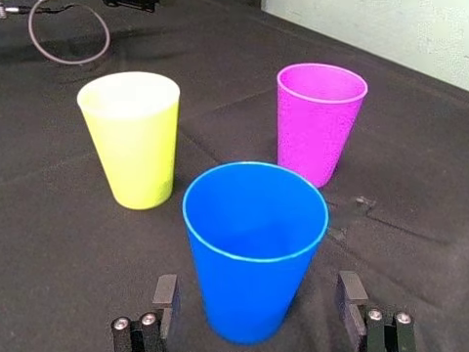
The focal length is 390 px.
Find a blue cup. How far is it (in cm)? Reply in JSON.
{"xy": [256, 218], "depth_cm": 21.3}
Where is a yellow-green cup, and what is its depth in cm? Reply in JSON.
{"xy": [133, 161], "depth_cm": 24.5}
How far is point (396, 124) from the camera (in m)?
0.394
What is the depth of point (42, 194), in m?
0.289
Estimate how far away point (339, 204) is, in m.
0.294
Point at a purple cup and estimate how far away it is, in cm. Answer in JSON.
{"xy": [309, 149], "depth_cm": 27.9}
